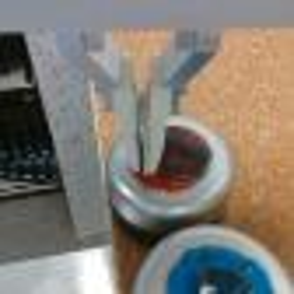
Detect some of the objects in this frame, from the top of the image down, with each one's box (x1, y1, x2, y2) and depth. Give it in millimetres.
- black keyboard: [0, 119, 60, 182]; 1737 mm
- white bowl: [133, 224, 294, 294]; 158 mm

